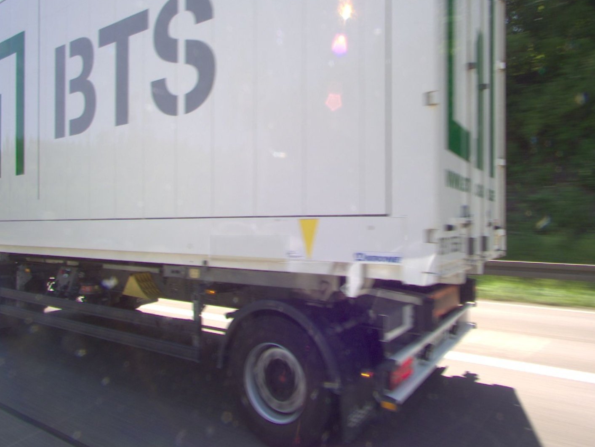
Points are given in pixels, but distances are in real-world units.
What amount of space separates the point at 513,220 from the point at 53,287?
4.54 meters

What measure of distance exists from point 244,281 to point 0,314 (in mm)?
3875

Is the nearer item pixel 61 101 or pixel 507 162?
pixel 507 162

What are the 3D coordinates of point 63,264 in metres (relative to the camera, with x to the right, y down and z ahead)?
(-2.94, 0.50, 5.39)

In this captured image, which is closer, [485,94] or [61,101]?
[485,94]

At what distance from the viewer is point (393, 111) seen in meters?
2.28

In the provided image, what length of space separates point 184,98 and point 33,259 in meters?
2.99

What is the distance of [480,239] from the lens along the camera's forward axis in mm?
2007

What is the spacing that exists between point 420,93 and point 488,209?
2.29ft

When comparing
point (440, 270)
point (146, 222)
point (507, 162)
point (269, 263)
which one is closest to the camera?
point (507, 162)

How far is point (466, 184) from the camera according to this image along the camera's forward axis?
2039mm

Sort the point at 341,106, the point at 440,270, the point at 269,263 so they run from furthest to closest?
1. the point at 269,263
2. the point at 341,106
3. the point at 440,270

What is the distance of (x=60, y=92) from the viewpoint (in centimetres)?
421

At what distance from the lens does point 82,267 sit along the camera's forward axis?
5063 millimetres

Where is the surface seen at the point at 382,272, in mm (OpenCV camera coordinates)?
(482, 261, 2288)

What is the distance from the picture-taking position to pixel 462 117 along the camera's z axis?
6.78 ft

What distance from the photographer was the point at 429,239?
216 cm

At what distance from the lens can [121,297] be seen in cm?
418

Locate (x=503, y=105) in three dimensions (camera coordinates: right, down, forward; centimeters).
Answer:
(100, -55, 196)

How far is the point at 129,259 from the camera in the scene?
3687mm

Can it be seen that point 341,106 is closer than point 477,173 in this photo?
No

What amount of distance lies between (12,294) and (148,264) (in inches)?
98.7

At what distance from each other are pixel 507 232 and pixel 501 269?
170 mm
